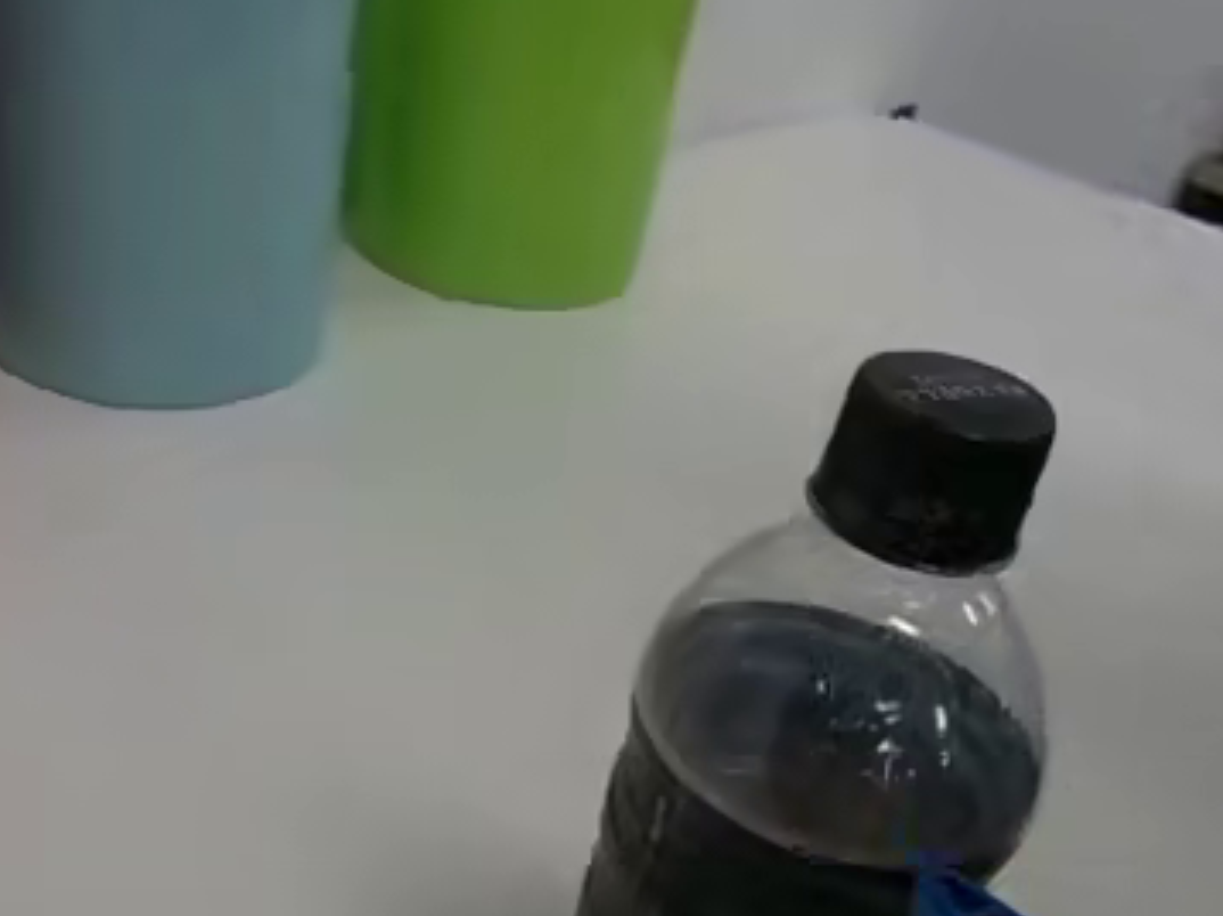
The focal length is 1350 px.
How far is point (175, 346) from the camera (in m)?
0.53
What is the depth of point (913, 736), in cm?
20.2
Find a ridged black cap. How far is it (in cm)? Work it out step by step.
Position in the image: (941, 463)
Edges: (836, 427), (1030, 494)
Span in the image = √((1030 − 836)² + (494 − 427)²) = 205 px
Real span ≈ 2.9 cm
Depth = focal length × real span ÷ span in the image = 1350 × 2.9 ÷ 205 = 19.1 cm
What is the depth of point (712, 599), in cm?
22.3
